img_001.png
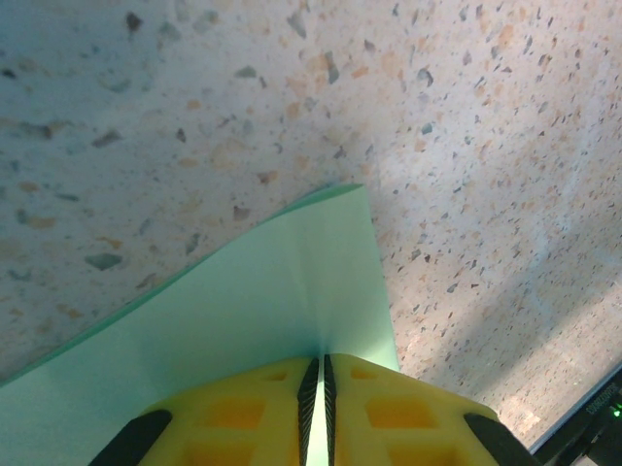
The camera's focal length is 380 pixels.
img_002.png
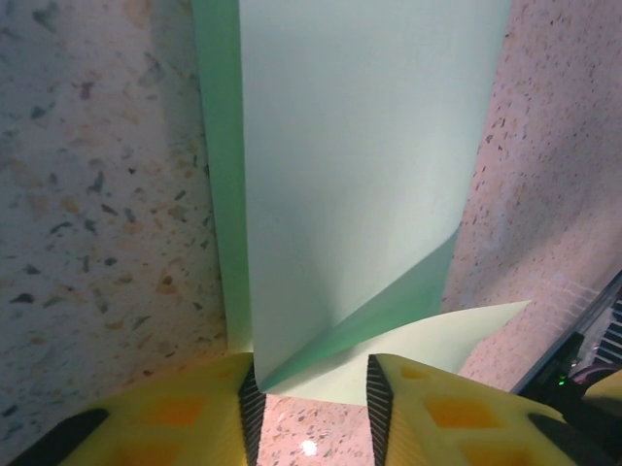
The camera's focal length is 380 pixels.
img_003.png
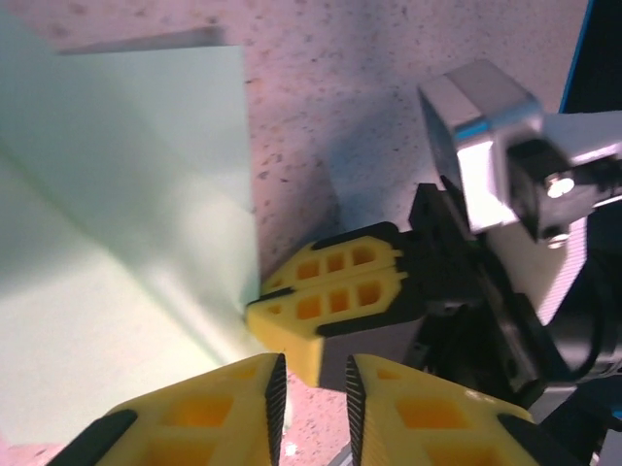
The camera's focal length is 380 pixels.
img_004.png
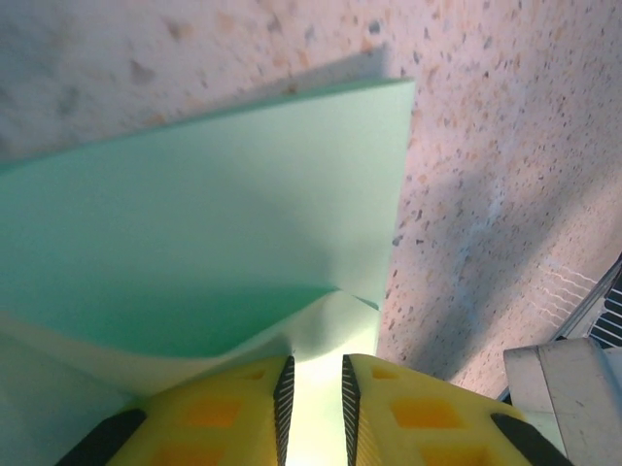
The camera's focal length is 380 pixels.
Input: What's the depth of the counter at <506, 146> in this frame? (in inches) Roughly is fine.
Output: 5 inches
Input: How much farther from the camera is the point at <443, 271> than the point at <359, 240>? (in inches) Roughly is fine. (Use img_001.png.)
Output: 1 inch
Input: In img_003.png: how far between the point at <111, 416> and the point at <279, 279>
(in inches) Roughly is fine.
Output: 4 inches
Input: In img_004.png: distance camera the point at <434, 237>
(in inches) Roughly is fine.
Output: 5 inches
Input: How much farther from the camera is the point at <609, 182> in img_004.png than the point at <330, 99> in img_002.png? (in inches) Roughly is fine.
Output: 7 inches
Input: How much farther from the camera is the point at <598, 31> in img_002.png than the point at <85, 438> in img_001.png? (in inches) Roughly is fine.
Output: 4 inches
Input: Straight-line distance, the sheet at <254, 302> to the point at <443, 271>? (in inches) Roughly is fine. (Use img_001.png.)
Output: 2 inches
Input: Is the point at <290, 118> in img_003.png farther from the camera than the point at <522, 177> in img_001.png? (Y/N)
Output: Y
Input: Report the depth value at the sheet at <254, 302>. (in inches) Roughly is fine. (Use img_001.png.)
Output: 3 inches
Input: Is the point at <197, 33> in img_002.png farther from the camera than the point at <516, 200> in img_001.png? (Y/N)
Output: N
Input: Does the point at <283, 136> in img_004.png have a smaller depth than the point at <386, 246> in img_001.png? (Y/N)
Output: Y
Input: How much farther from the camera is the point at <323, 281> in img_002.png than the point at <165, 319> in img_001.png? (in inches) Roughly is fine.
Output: 1 inch
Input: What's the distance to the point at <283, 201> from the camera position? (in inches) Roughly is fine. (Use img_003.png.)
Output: 6 inches
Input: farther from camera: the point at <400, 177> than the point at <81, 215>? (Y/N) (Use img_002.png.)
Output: Y
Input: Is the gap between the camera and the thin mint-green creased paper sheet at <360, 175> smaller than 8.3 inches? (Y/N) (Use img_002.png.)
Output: Y
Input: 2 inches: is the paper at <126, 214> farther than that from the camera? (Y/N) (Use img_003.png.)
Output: Y
